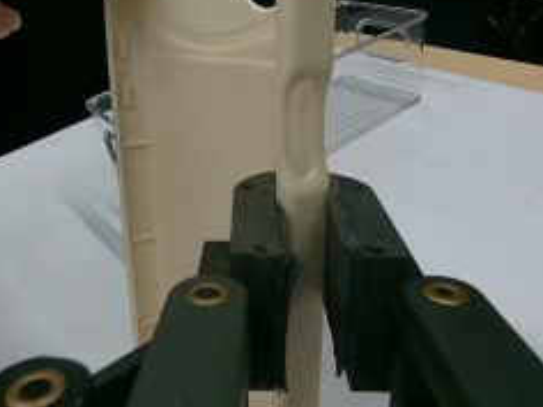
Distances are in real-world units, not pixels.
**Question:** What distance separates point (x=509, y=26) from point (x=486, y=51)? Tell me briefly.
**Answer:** Best guess: 20.3 cm.

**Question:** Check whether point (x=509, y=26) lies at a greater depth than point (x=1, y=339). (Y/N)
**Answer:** Y.

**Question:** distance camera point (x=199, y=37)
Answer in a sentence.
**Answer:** Point (x=199, y=37) sits about 11.1 cm away.

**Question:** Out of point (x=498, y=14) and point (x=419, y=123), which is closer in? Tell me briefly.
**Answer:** Point (x=419, y=123), I think.

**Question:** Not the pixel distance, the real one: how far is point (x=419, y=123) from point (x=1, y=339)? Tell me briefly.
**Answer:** Looks like 32.4 cm.

